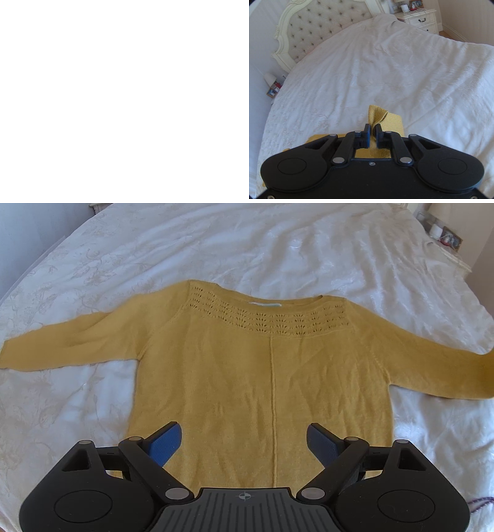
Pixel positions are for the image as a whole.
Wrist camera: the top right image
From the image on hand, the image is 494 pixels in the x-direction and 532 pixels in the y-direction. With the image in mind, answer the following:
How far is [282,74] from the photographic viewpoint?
147.5 cm

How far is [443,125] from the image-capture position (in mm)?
195

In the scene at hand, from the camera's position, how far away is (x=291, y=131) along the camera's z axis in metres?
0.540

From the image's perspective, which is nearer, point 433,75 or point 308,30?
point 433,75

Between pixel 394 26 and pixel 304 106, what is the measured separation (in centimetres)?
85.3

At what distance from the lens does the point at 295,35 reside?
3.619 ft

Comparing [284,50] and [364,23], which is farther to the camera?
[284,50]

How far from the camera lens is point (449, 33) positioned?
1.394 metres

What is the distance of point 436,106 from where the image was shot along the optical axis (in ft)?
0.732

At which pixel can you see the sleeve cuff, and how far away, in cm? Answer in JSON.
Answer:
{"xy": [377, 114], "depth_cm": 14.5}

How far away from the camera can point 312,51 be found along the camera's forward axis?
118.4 cm

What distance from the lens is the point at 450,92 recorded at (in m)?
0.220

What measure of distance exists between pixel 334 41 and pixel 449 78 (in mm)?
1139

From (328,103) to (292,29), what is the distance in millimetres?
1386

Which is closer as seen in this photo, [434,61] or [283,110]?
[434,61]

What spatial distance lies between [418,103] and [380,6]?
60.24 inches

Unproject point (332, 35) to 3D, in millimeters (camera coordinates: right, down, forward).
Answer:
(-533, -864, 1280)

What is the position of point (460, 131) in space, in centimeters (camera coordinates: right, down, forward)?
(18.0, 6.4, 17.8)
